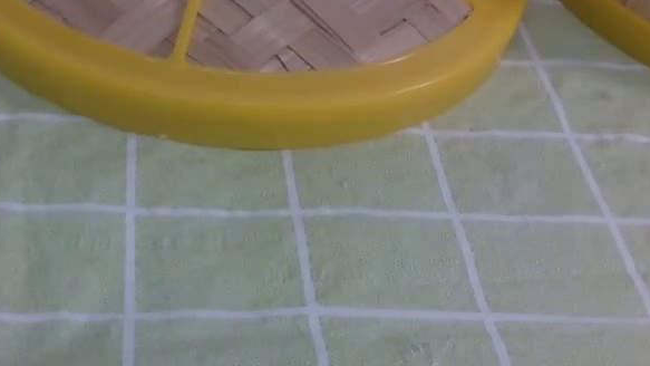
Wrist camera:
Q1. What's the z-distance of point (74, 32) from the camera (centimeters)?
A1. Roughly 30.9 cm.

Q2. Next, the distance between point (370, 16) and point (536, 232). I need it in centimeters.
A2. My estimate is 9.0 cm.

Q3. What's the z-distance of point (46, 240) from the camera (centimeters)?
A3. I'd say 27.1 cm.

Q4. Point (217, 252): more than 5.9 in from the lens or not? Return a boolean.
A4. true

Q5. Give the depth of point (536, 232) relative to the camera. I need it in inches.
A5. 12.2 in.

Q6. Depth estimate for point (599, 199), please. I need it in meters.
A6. Maybe 0.326 m.

